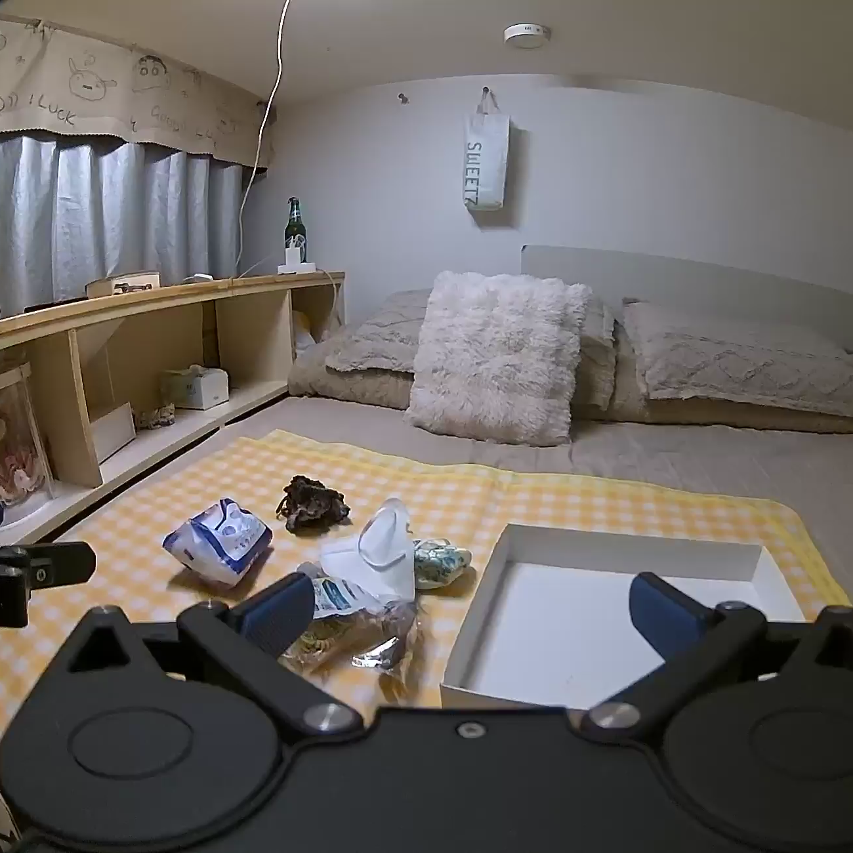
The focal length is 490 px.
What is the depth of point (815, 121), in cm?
100.1
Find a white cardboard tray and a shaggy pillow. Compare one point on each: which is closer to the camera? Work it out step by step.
White cardboard tray: at (596, 630), depth ≈ 45.0 cm
Shaggy pillow: at (497, 353), depth ≈ 96.8 cm
Comparison: 45.0 < 96.8
Closer: white cardboard tray
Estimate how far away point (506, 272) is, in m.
1.378
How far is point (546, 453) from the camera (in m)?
0.912
